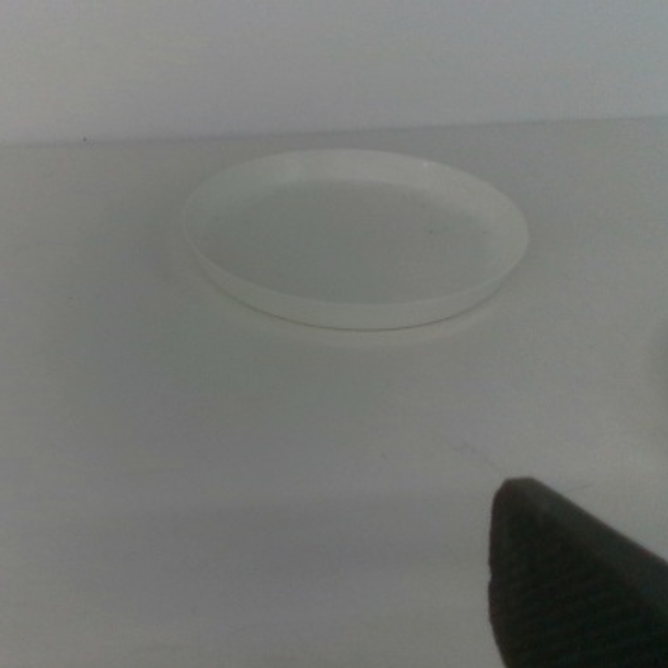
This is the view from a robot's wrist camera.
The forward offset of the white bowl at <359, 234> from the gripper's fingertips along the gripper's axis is 0.370 m.
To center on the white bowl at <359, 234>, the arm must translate right.
